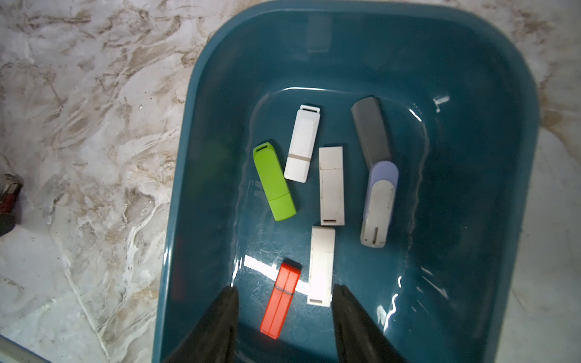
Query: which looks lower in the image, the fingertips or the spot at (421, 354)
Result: The spot at (421, 354) is lower in the image.
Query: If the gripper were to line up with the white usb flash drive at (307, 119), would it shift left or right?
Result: Confirmed: right.
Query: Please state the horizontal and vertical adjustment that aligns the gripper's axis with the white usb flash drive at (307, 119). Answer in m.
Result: You'd move 0.015 m to the right and 0.058 m up.
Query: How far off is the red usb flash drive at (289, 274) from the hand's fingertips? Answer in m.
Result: I'd put it at 0.068 m.
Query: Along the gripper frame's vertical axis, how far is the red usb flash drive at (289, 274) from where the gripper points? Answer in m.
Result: The up/down offset of the red usb flash drive at (289, 274) from the tool axis, in the tool frame, is 0.046 m down.
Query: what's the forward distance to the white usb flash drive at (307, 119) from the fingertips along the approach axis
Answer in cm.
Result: About 9.6 cm along the axis.
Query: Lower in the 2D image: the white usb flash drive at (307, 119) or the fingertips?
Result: In the 2D image, the fingertips appear lower than the white usb flash drive at (307, 119).
